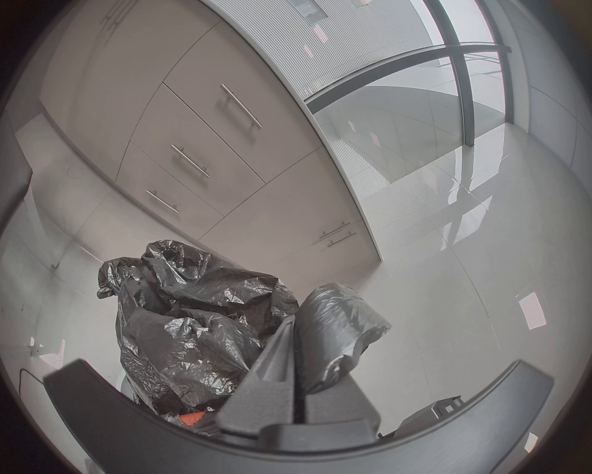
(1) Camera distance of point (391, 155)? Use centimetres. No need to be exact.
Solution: ~94 cm.
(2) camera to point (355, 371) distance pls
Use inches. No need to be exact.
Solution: ~26 in.
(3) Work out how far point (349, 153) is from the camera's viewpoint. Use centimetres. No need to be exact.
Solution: ~93 cm.
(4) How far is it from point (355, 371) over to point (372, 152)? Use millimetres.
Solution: ~1328 mm.
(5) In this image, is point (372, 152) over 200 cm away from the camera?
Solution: No.
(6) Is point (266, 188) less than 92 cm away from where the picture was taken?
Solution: Yes.
